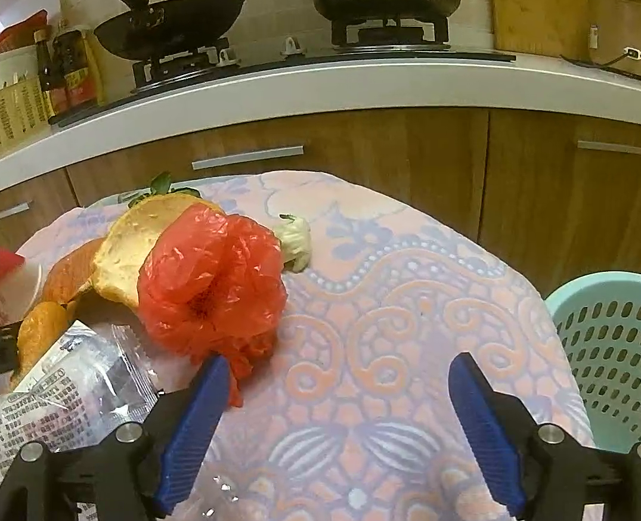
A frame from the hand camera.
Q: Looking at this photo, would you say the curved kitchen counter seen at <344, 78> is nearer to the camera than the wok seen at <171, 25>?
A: Yes.
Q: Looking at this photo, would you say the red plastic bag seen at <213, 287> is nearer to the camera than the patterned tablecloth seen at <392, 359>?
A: Yes.
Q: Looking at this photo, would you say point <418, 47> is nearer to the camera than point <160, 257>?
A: No.
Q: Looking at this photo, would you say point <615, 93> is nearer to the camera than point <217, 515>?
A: No.
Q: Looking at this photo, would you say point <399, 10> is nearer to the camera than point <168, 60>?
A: Yes.
